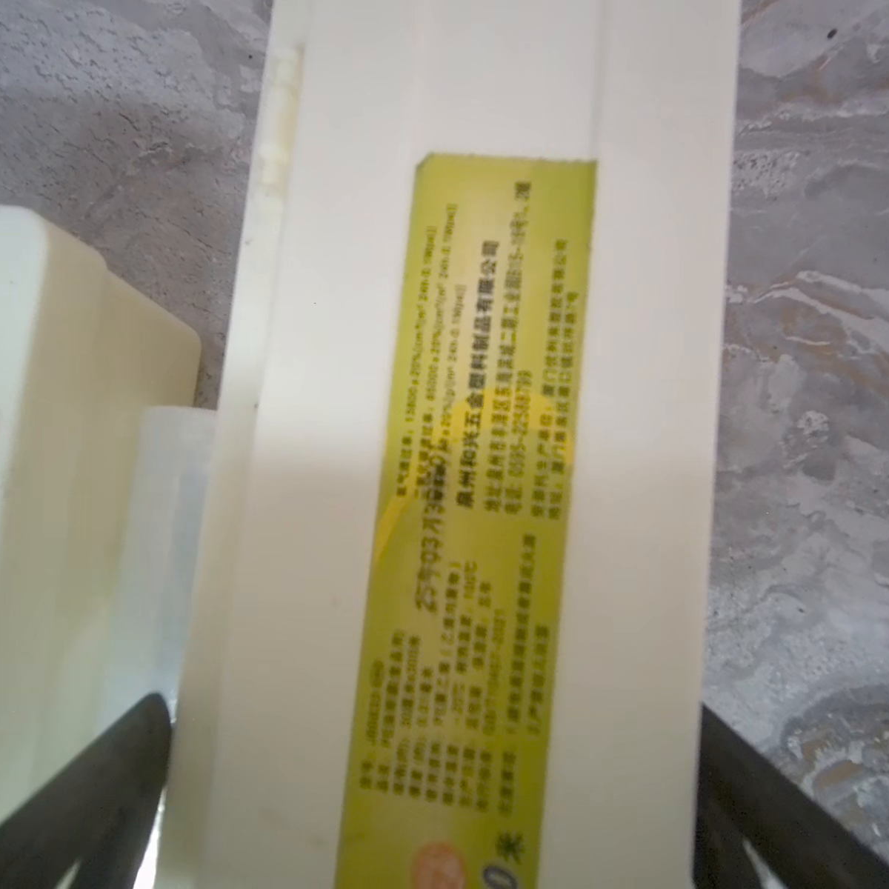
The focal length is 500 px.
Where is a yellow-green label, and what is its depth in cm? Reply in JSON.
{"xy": [444, 788], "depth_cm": 7.5}
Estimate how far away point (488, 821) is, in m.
0.074
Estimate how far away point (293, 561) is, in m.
0.080
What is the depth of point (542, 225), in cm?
8.0
